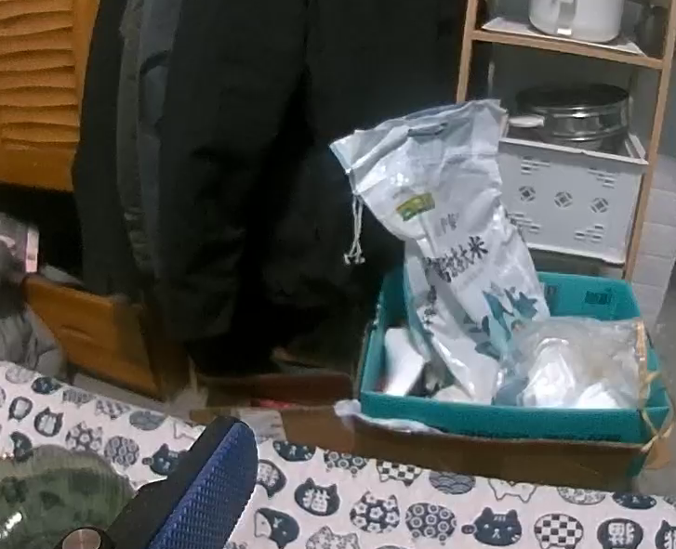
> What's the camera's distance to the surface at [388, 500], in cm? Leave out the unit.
45.5
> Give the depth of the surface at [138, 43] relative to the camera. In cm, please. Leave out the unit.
65.6
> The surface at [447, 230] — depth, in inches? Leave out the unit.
26.4
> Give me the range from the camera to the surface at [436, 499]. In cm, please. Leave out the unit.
44.8
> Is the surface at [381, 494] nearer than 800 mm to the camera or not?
Yes
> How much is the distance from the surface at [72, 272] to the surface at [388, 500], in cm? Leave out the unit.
92.1
